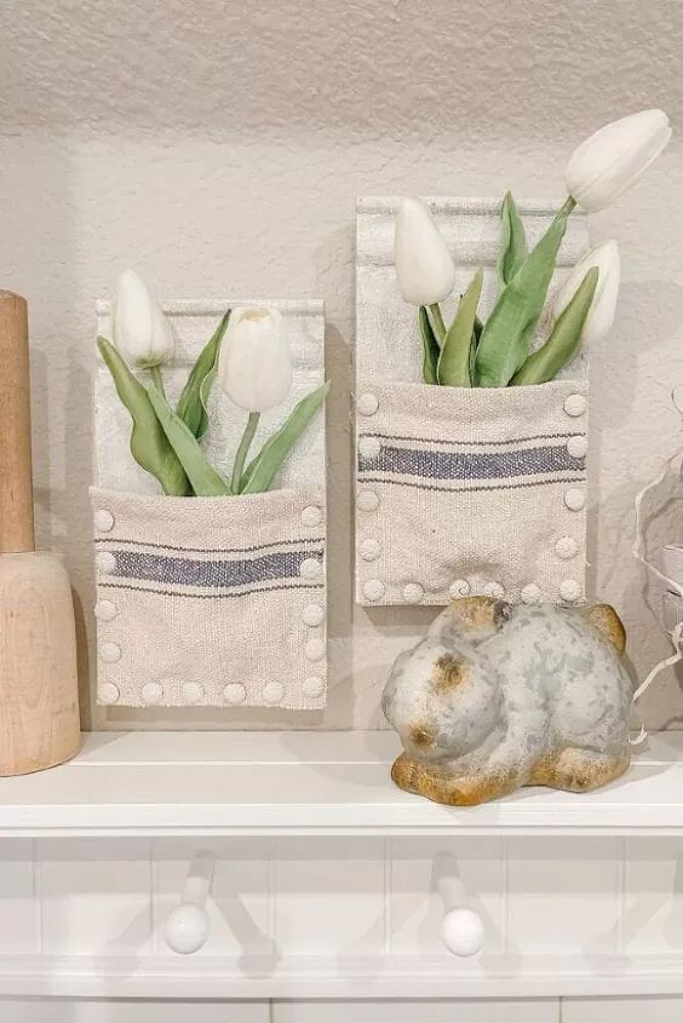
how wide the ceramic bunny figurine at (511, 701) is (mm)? 128
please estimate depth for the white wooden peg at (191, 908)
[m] 0.667
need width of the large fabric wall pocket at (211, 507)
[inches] 5.2
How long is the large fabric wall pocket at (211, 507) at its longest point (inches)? 9.0
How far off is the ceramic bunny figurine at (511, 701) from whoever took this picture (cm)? 66.7
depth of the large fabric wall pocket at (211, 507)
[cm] 71.0
